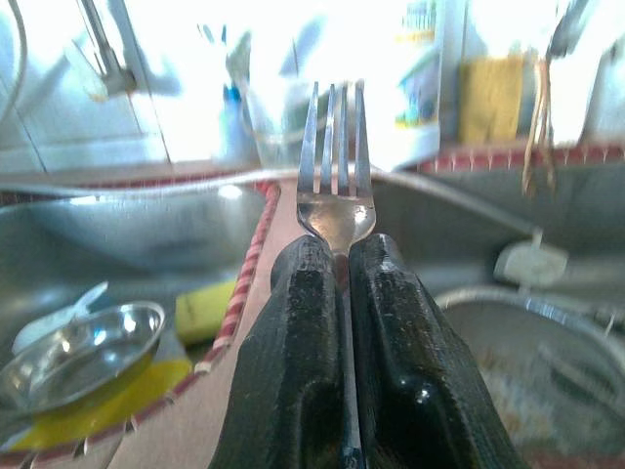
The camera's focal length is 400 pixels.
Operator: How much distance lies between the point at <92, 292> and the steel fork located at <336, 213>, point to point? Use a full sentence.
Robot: The actual distance between the point at <92, 292> and the steel fork located at <336, 213> is close to 0.401 m.
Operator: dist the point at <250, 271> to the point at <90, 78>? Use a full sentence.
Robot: distance from the point at <250, 271> to the point at <90, 78> is roughly 0.302 m
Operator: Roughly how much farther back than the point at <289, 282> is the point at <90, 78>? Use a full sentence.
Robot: Along the optical axis, the point at <90, 78> is offset behind the point at <289, 282> by 0.343 m.
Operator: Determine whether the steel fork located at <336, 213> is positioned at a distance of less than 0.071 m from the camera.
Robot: No.
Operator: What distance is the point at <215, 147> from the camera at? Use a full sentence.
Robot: In camera coordinates, the point at <215, 147> has a depth of 0.457 m.
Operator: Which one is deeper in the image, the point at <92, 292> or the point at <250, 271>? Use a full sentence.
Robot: Seen from the camera, of the point at <250, 271> and the point at <92, 292> the further one is the point at <92, 292>.
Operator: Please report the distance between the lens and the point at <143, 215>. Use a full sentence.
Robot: Looking through the camera, the point at <143, 215> is about 0.470 m away.
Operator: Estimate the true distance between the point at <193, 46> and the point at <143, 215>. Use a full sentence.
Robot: The 3D distance between the point at <193, 46> and the point at <143, 215> comes to 0.208 m.
